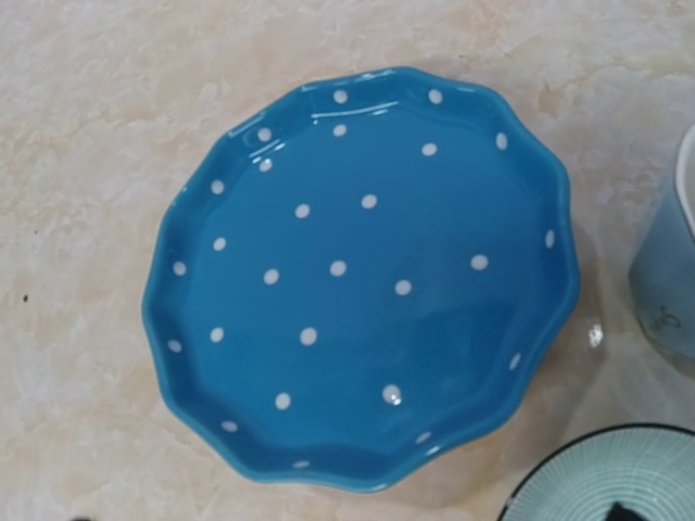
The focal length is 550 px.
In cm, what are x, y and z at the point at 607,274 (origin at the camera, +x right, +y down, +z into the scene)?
(13.1, 0.6, 25.9)

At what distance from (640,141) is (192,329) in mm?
254

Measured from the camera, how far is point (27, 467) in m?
0.296

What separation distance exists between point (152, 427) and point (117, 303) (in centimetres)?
8.0

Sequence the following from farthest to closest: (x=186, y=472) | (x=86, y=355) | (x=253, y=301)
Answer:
(x=86, y=355) → (x=186, y=472) → (x=253, y=301)

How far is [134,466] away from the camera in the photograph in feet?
0.924

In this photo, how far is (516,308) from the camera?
0.680 feet

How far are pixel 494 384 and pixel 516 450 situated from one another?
6.6cm

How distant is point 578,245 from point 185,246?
0.653ft

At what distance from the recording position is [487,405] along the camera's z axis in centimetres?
19.1

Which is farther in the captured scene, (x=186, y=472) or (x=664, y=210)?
(x=186, y=472)

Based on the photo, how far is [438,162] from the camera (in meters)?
0.248

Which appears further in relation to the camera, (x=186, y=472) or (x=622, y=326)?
(x=186, y=472)

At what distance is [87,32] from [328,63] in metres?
0.229

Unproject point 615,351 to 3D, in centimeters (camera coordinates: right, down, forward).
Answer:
(13.0, 4.3, 24.5)

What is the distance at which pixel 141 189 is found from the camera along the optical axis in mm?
345

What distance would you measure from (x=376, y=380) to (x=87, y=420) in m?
0.186

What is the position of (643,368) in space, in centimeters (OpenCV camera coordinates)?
(14.2, 5.1, 24.0)

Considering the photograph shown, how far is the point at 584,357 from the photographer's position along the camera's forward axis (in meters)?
0.248

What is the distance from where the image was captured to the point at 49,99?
1.323 feet

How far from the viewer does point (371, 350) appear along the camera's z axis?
0.223m

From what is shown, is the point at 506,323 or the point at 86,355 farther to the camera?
the point at 86,355

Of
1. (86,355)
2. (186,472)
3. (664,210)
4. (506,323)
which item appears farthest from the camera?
(86,355)
